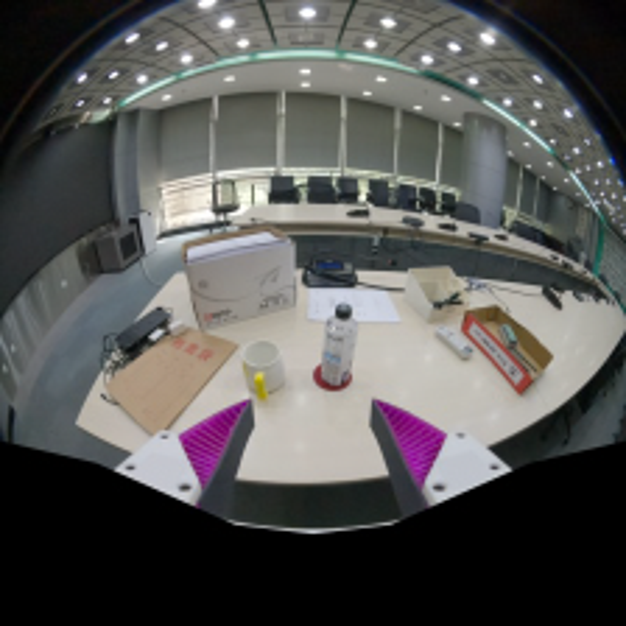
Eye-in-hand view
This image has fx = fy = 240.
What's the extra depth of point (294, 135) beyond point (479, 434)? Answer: 3.74 m.
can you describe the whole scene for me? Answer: it's a large meeting room with pale tables, rows of dark chairs and lots of round ceiling lights. on the nearest table there are boxes, a mug, a bottle on a coaster, a brown envelope and some papers. two gripper fingers poke in from the bottom of the view.
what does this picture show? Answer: a fisheye view from a gripper facing a meeting room table with a bottle, a mug, boxes and papers on it.
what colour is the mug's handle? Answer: yellow
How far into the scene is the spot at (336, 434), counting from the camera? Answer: 0.43 m.
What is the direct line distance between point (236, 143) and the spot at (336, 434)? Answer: 5.35 m.
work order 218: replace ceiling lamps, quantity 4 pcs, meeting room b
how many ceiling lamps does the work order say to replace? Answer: 4 pcs
